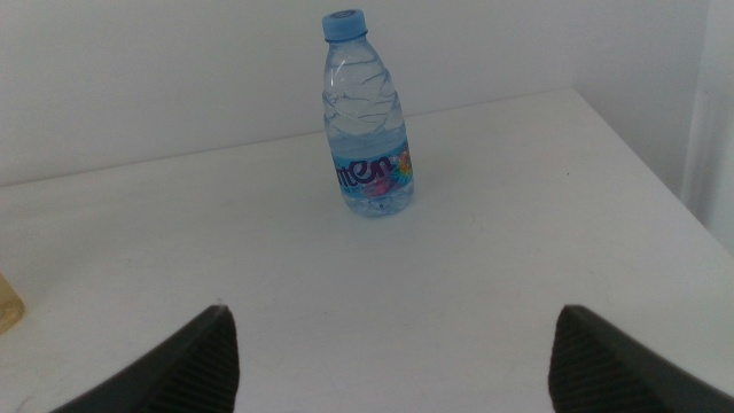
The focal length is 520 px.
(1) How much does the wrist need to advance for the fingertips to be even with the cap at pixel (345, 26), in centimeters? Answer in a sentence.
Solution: Looking down the gripper's axis, the fingertips are behind the cap at pixel (345, 26) by 29.9 cm.
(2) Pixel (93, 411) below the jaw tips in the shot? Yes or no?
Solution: Yes.
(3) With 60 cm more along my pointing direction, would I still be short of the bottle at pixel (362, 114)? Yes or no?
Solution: no
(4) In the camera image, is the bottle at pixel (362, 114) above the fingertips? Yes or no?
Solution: Yes.
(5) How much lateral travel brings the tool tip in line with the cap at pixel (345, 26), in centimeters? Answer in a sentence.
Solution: Measured sideways from the fingers, the position of the cap at pixel (345, 26) is 2.3 cm left.
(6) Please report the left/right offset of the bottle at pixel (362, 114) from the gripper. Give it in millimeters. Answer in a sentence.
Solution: Centering the tool tip on the bottle at pixel (362, 114) calls for a sideways translation of 11 mm left.
